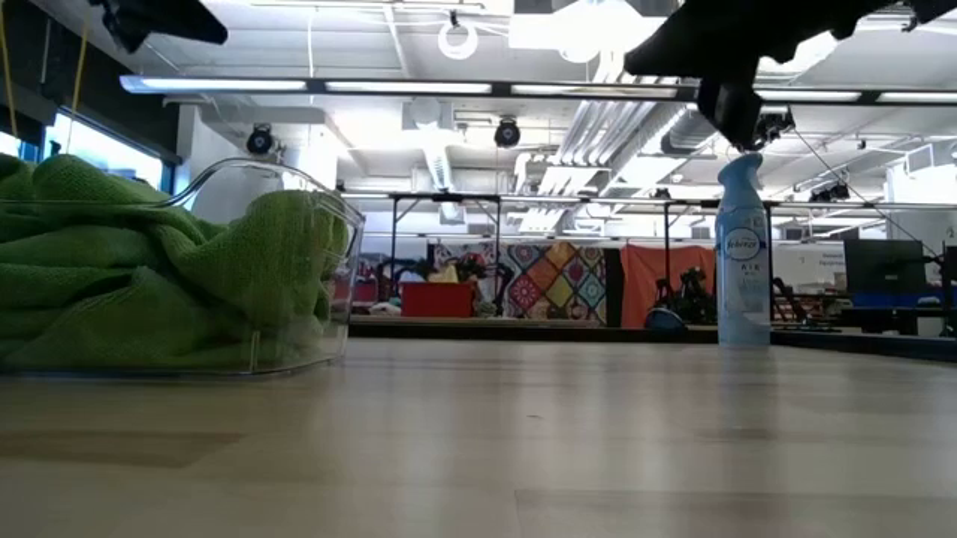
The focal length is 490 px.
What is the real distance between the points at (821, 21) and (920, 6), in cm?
9.0
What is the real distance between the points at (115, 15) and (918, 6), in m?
0.618
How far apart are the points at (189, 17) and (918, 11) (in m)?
0.526
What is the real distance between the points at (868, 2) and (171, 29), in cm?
49.8
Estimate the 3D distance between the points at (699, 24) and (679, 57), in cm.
2.1
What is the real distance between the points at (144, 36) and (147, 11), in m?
0.099
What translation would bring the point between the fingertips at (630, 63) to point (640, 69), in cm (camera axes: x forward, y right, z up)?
-0.2, 0.6, -0.5
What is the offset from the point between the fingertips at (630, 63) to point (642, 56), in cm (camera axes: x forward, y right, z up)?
-0.7, 0.5, 0.2
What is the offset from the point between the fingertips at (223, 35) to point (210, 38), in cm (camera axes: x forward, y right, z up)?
-0.2, -1.0, -0.3
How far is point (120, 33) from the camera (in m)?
0.415
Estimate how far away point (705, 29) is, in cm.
29.8
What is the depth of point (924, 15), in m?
0.330
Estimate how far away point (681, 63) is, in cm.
31.4
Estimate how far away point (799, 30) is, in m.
0.307
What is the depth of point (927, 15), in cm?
32.9
